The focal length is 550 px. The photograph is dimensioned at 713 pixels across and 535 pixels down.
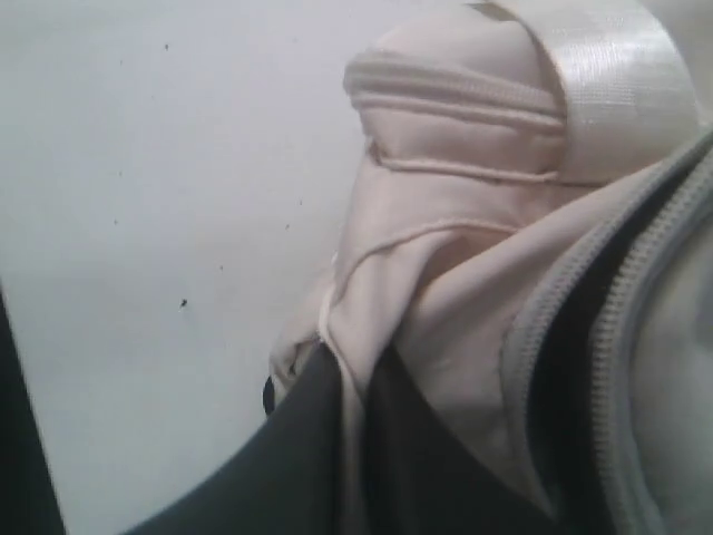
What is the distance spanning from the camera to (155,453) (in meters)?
0.251

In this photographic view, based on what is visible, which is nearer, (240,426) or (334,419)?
(334,419)

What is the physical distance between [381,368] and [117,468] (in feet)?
0.658

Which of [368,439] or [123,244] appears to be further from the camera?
[123,244]

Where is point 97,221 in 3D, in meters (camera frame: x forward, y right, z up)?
(0.247, -0.115, 0.011)

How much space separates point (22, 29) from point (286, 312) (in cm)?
17.1

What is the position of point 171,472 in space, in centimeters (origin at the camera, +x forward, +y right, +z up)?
(25.2, -8.4, -10.3)

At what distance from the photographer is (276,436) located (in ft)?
0.263

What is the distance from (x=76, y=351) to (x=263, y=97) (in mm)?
142

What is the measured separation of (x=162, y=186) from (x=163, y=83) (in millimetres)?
46

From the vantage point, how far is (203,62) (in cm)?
24.9

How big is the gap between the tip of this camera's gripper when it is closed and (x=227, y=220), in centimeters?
14.9

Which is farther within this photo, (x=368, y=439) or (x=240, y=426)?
(x=240, y=426)

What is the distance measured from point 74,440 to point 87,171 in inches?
4.79

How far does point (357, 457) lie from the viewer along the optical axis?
89mm

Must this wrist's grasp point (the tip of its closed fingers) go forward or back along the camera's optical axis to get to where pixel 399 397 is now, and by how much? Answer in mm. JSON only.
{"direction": "back", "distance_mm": 27}

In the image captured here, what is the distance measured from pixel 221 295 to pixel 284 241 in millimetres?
38

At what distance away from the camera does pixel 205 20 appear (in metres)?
0.248

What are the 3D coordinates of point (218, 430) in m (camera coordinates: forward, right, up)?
(0.252, -0.062, -0.085)

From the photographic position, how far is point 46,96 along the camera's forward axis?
24.5cm

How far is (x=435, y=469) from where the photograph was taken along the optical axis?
0.242 ft

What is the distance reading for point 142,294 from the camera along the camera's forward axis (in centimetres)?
24.9

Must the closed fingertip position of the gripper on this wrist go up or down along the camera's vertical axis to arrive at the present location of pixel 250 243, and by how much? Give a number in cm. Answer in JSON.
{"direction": "up", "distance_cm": 3.3}

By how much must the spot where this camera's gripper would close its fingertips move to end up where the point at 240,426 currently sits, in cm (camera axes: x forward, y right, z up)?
(13.3, -5.2, -5.1)

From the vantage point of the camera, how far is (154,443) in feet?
0.823
